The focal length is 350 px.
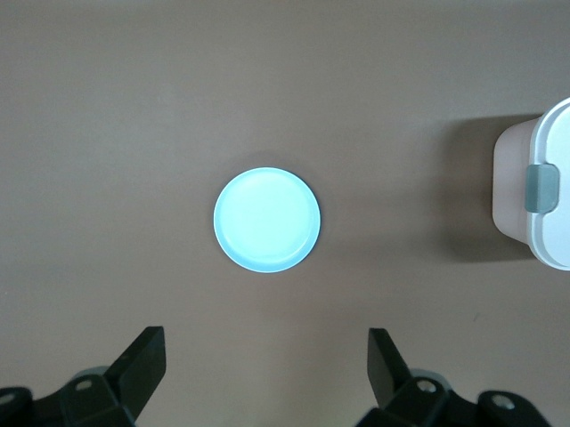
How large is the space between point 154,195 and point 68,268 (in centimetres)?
21.7

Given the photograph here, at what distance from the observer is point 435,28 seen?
572 mm

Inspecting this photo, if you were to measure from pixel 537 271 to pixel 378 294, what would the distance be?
0.298m

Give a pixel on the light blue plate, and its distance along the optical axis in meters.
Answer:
[267, 220], 0.617 meters

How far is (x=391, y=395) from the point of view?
116mm

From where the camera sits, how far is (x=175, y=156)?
60.4 centimetres

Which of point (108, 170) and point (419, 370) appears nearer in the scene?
point (108, 170)

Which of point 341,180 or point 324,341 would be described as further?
point 324,341

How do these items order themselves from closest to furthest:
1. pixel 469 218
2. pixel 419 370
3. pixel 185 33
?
1. pixel 185 33
2. pixel 469 218
3. pixel 419 370

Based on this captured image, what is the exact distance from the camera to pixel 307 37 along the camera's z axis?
0.575 metres

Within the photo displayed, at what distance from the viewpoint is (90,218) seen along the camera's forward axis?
62.0cm

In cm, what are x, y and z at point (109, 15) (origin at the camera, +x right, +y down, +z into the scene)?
(-29.6, -33.7, 57.0)

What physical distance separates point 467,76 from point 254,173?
1.310 ft

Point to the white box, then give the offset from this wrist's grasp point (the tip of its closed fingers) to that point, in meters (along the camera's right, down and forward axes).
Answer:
(548, 191), offset (0.356, -0.096, 0.290)

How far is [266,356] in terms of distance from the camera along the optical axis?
66.0 centimetres

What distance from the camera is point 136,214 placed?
0.619 metres

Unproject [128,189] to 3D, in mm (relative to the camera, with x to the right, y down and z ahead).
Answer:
(-284, -49, 613)

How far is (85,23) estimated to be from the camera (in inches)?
22.51

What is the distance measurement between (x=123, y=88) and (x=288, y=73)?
11.15 inches
